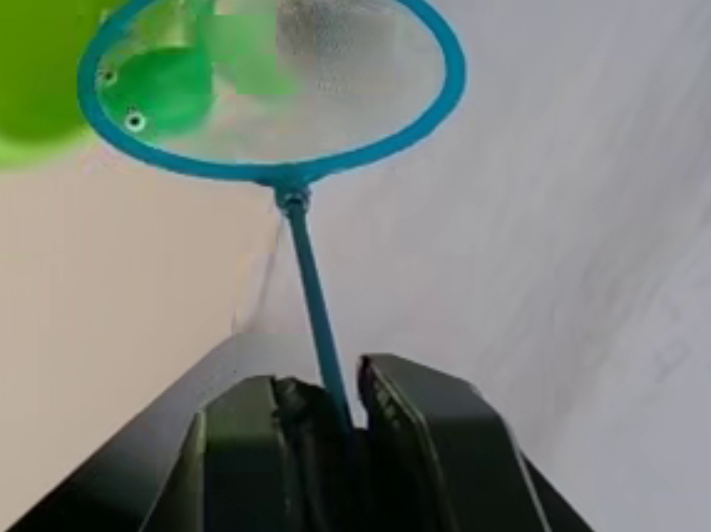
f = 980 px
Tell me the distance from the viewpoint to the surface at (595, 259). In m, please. Around 0.685 m.
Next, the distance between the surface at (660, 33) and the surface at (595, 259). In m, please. Around 0.149 m.
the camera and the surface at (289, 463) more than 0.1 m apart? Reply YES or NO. NO.
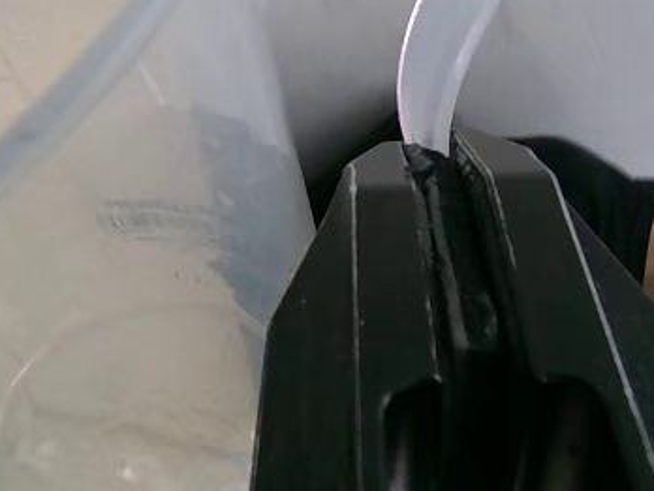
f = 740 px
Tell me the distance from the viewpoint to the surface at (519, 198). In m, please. Around 0.070 m.
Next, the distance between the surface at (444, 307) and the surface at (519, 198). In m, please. Around 0.014 m.
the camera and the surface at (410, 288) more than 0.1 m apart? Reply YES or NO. NO.
